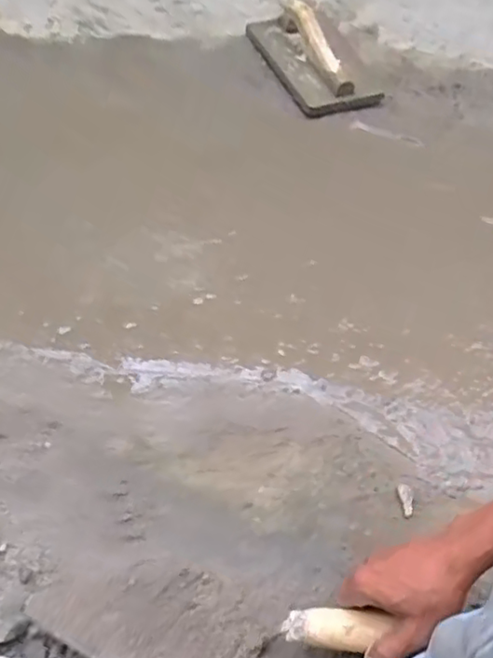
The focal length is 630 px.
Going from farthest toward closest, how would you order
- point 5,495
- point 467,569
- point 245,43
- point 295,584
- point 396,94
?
point 245,43
point 396,94
point 5,495
point 295,584
point 467,569

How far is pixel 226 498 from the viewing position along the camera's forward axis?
640mm

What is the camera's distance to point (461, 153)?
3.156 feet

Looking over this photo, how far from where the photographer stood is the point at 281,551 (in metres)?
0.598

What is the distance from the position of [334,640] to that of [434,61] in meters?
1.077

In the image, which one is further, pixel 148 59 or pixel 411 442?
pixel 148 59

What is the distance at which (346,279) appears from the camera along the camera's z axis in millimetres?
879

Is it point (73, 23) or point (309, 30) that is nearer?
point (309, 30)

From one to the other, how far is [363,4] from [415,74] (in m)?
0.301

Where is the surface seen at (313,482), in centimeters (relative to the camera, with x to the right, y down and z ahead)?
(7.0, 16.0, 64.3)

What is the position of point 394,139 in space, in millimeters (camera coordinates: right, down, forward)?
(243, -307, 1023)

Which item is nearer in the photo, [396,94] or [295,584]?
[295,584]

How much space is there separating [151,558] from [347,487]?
0.207 m

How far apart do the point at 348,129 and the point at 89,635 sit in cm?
84.2

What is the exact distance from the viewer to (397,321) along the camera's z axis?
0.772 metres

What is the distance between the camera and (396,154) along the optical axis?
0.994 metres

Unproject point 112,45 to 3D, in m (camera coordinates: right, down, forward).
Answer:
(-0.237, -0.510, 1.208)

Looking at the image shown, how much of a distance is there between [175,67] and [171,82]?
0.111 feet

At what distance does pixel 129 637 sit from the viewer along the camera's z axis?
1.727ft

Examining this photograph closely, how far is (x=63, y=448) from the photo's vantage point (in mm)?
692

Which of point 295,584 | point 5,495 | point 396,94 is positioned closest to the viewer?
point 295,584

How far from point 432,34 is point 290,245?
0.665m

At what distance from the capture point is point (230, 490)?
0.645 m
